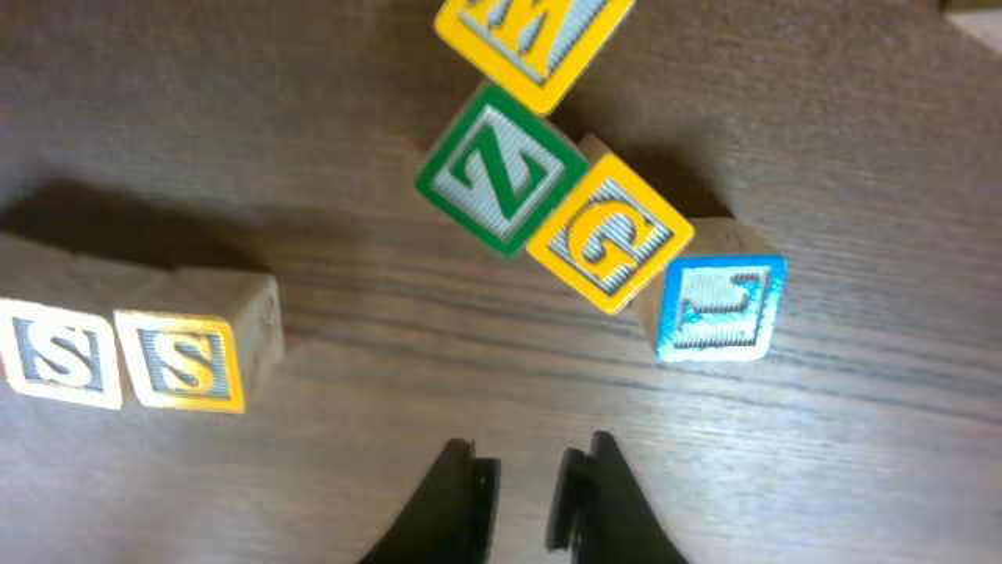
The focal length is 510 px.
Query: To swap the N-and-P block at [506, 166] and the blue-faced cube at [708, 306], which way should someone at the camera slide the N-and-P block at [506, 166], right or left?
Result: right
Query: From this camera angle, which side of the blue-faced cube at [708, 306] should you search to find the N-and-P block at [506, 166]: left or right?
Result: left
